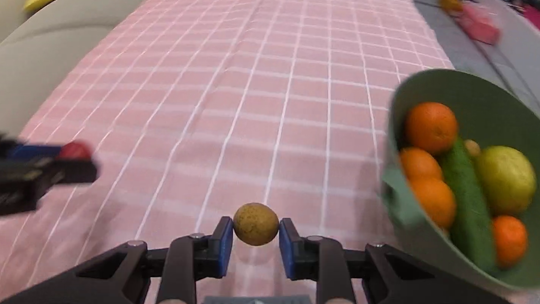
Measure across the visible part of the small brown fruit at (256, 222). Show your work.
Real size ≈ 2.2 cm
Edges: (246, 243), (265, 205)
Apparent size = √((265 - 246)² + (243 - 205)²) = 42 px
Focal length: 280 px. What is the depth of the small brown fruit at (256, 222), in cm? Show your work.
Distance = focal length · real size / apparent size = 280 · 2.2 / 42 = 14.7 cm
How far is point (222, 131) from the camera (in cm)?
27.9
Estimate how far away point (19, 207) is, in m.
0.098
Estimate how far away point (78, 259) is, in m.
0.194
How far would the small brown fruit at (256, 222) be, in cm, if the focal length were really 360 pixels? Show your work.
Distance = focal length · real size / apparent size = 360 · 2.2 / 42 = 18.9 cm
